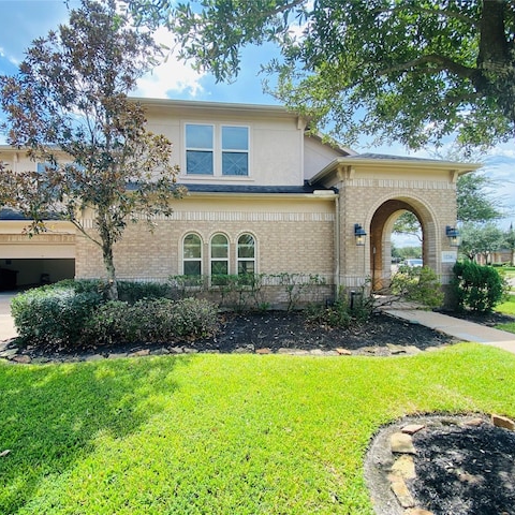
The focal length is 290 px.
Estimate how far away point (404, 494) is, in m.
2.418
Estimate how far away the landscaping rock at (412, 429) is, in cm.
335.4
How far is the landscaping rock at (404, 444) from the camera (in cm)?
305.4
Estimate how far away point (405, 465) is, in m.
2.732
